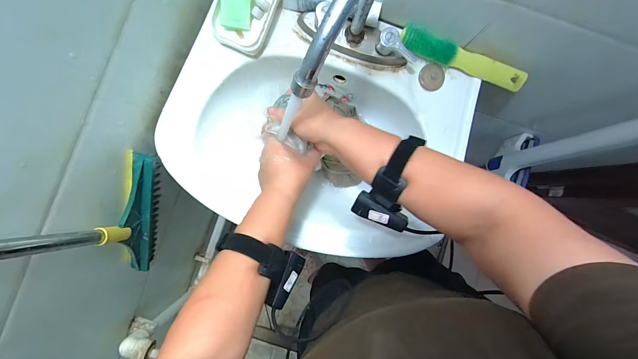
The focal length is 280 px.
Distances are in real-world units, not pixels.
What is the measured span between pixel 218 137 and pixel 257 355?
0.974m

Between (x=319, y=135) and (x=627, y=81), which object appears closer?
(x=319, y=135)

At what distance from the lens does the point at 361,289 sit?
16.90 inches

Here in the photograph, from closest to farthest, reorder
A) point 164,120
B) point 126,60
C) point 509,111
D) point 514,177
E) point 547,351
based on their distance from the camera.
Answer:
point 547,351, point 126,60, point 164,120, point 514,177, point 509,111

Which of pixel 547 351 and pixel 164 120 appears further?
pixel 164 120

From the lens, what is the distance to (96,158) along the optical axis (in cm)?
36.3

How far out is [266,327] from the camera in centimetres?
119.1

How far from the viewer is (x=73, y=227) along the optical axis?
358 mm

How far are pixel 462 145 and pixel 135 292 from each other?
2.326ft

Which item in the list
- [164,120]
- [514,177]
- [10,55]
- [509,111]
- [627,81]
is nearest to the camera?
[10,55]

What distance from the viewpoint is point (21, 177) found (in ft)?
0.915

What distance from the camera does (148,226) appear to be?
0.459m

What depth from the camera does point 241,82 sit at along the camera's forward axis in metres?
0.485

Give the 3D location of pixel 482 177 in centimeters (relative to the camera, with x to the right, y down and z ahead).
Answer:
(15.8, -0.2, 27.3)

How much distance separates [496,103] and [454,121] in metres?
0.231

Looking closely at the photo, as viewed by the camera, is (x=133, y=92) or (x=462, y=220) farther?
(x=133, y=92)

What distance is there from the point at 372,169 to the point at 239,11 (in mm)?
317

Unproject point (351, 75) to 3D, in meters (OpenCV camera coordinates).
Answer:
(0.056, -0.178, 0.487)

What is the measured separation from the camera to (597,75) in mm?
564

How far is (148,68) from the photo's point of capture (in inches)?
15.91

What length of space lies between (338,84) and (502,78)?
0.273 metres

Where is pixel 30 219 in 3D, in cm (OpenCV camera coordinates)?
(-30.4, 4.2, 29.8)

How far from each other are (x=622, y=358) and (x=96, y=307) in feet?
2.365
